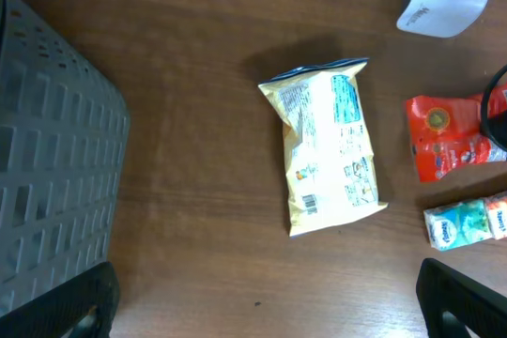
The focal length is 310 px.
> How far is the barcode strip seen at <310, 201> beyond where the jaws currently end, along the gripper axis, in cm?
26 centimeters or so.
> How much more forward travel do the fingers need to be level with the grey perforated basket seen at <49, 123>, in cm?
Around 14 centimeters to go.
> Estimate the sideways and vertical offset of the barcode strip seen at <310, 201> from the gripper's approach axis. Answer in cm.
Go 5 centimeters to the right and 13 centimeters down.
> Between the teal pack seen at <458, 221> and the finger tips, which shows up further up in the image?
The teal pack seen at <458, 221> is further up in the image.
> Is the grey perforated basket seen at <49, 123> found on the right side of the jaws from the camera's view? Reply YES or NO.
NO.
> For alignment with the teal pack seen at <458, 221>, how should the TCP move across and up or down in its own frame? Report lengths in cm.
The alignment correction needed for the teal pack seen at <458, 221> in the tool frame is 25 centimeters to the right and 16 centimeters down.
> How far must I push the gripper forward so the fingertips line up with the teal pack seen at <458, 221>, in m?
About 0.26 meters along the axis.
